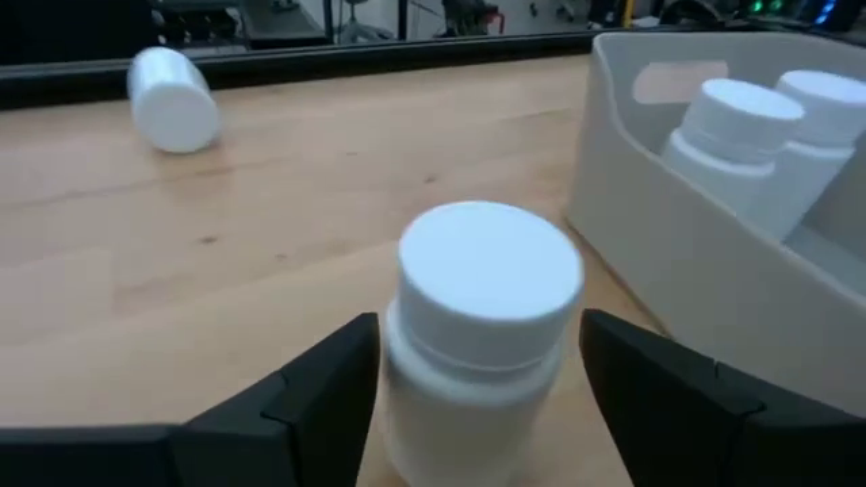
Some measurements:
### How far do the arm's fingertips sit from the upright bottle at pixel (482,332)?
About 0.035 m straight-line.

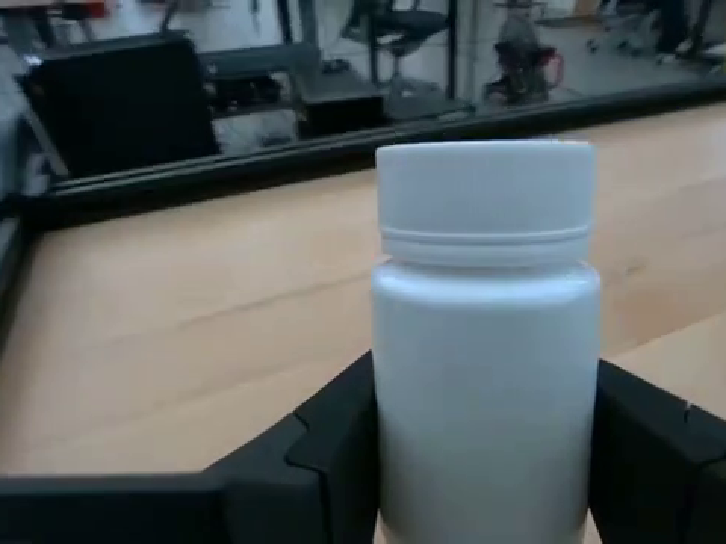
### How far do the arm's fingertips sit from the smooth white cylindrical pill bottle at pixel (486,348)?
About 0.037 m straight-line.

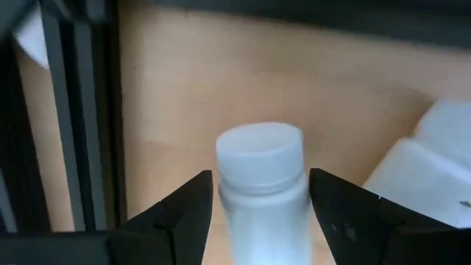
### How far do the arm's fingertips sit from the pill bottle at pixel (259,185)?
About 0.017 m straight-line.

